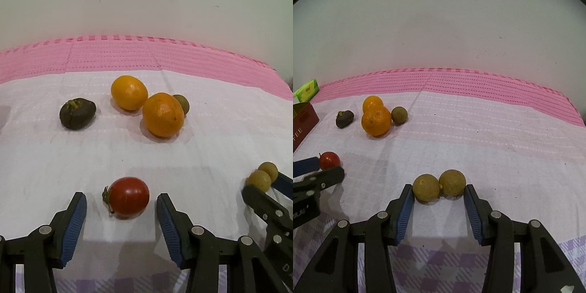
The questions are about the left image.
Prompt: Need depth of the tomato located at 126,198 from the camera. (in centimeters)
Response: 10.8

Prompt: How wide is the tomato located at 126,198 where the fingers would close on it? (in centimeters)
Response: 3.1

